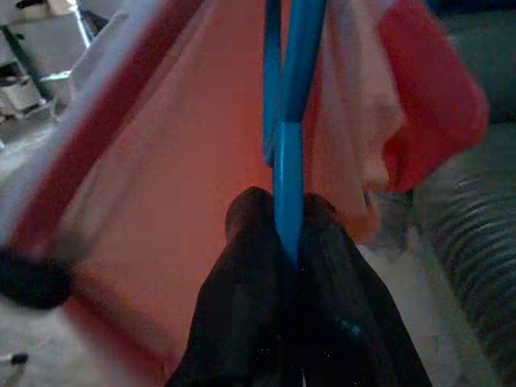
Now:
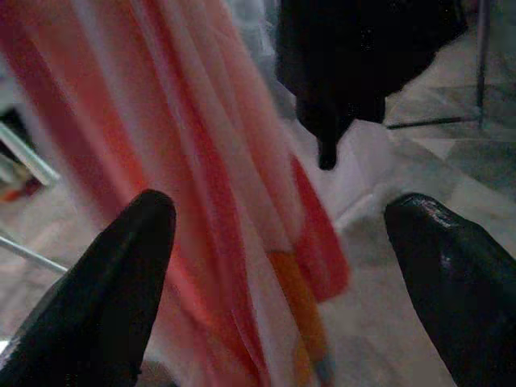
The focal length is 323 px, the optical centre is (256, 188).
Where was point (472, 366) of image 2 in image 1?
on the gripper
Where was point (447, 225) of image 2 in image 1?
on the gripper
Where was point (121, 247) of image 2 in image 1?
on the gripper
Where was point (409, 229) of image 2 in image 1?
on the gripper
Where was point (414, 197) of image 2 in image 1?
on the gripper
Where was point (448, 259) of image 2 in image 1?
on the gripper
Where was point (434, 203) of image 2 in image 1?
on the gripper
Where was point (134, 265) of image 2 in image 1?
on the gripper
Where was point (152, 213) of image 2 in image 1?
on the gripper
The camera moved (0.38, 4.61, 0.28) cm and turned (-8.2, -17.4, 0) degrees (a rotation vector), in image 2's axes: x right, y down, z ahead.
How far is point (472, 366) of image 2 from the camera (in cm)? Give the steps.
Match in image 1: it moves with the camera, so can't triangulate
Depth: about 6.5 cm
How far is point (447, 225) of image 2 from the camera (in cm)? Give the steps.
Match in image 1: it moves with the camera, so can't triangulate
Depth: about 7.4 cm
